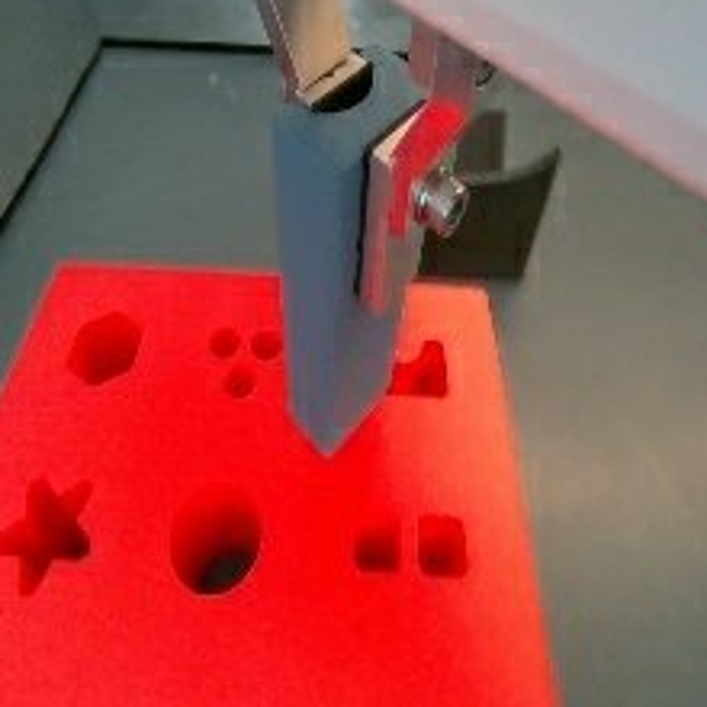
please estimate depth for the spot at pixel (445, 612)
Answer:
183 millimeters.
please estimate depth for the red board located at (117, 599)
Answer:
176 millimeters.
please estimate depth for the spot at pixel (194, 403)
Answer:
220 millimeters.
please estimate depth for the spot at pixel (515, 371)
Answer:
307 millimeters.
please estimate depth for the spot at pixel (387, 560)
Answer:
209 millimeters.
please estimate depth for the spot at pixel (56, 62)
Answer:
415 millimeters.
